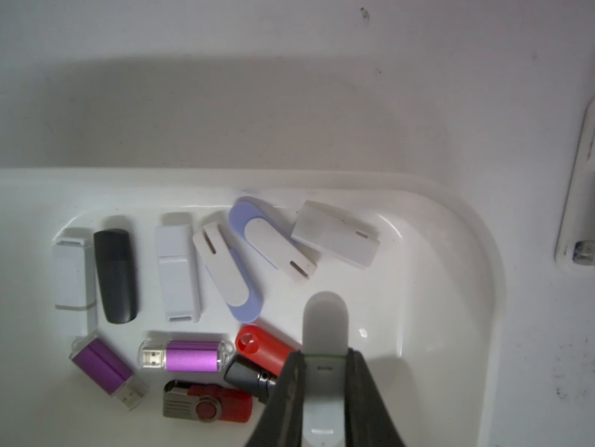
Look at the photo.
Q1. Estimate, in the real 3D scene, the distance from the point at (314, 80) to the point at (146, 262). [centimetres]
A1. 14.2 centimetres.

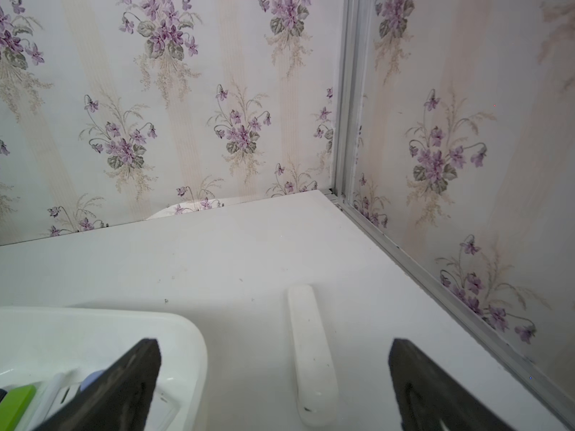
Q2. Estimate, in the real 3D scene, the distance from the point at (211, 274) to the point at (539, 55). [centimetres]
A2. 40.0 centimetres.

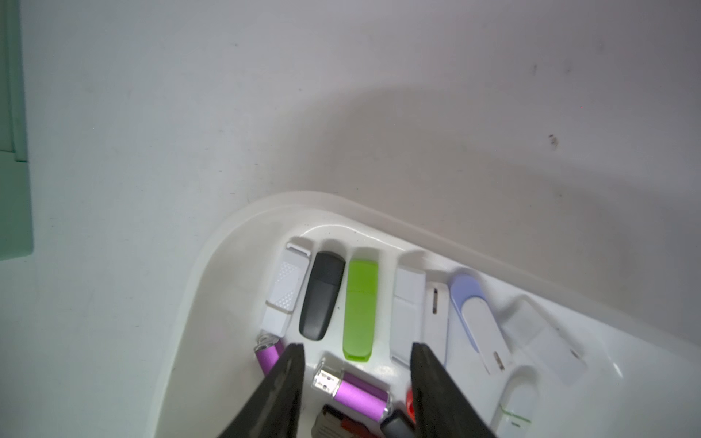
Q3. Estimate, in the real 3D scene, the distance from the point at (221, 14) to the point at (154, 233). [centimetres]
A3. 13.5 centimetres.

